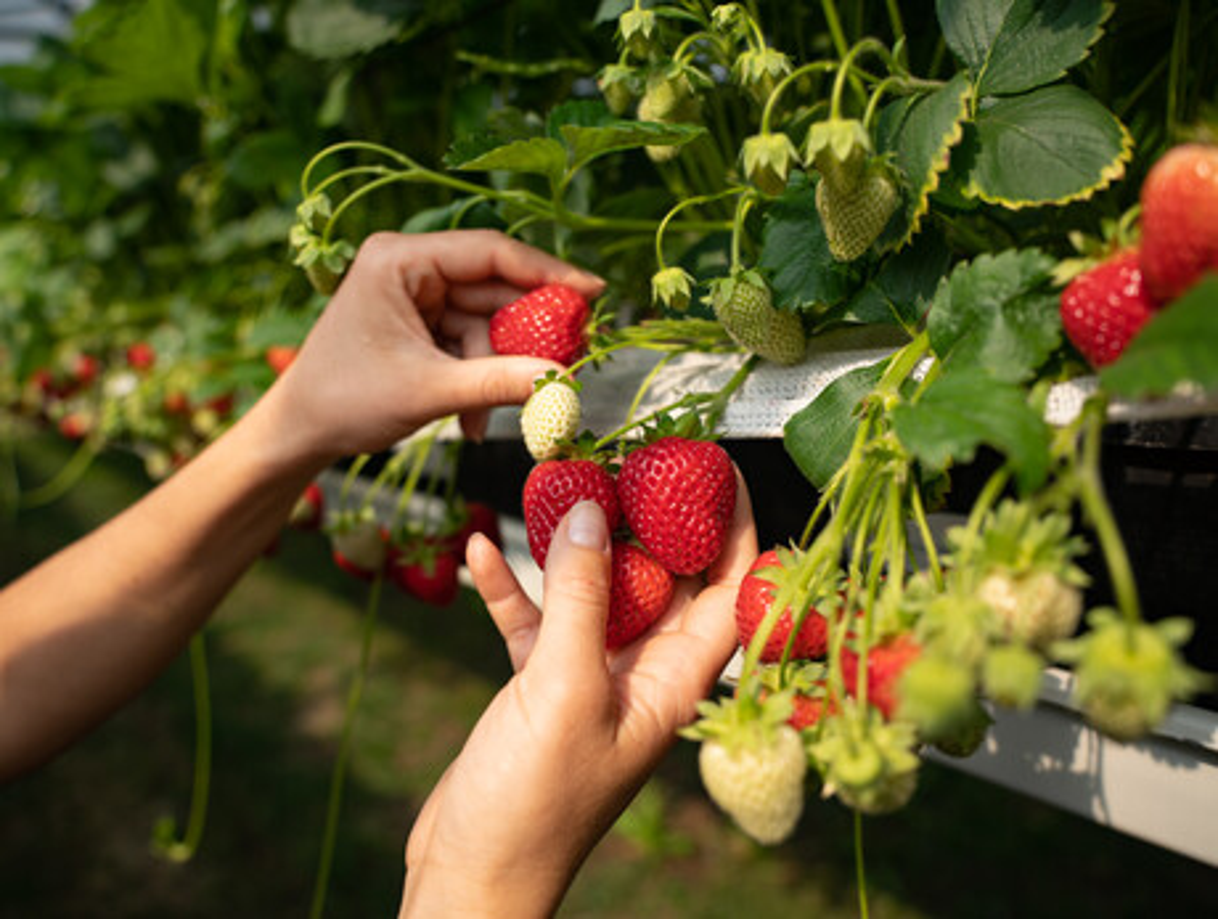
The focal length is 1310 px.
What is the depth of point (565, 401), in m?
0.437
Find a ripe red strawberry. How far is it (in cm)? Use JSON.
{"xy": [679, 501], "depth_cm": 41.3}
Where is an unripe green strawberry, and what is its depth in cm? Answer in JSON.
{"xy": [753, 764], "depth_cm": 31.7}
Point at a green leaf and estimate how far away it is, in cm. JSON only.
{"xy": [922, 146], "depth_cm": 38.0}
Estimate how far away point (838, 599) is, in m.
0.343
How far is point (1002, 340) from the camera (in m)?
0.352
